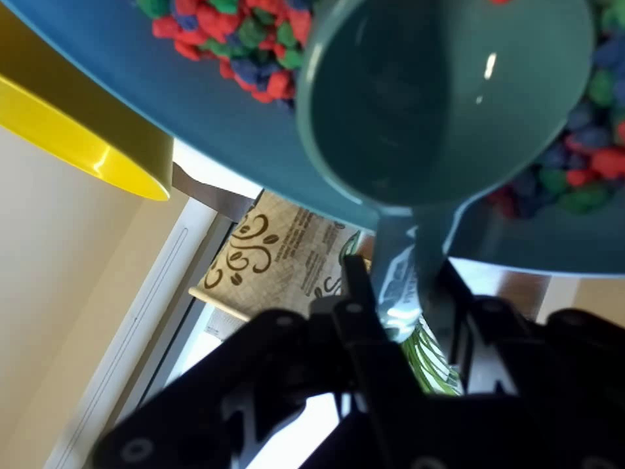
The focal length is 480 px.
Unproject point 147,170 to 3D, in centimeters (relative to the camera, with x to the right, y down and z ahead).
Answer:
(-9.1, -3.5, 26.5)

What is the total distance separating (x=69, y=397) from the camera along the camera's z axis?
1467 mm

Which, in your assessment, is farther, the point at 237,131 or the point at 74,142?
the point at 74,142

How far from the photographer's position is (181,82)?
0.163 metres

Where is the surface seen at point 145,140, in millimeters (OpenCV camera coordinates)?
(-93, -52, 265)

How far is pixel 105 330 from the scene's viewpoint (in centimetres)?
154.3

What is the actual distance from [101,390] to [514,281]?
144.0 cm

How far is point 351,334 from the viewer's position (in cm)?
11.4

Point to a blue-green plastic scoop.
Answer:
(441, 110)

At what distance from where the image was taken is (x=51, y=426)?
1443mm

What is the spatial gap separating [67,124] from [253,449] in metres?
0.335

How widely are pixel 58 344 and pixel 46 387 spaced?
14.0cm

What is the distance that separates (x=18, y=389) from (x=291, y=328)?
1.743 m

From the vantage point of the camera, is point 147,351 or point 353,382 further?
point 147,351

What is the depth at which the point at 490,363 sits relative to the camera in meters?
0.106

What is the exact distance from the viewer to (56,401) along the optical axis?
148.9 cm

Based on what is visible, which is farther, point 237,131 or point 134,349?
point 134,349

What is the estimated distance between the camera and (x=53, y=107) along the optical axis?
21.9 centimetres
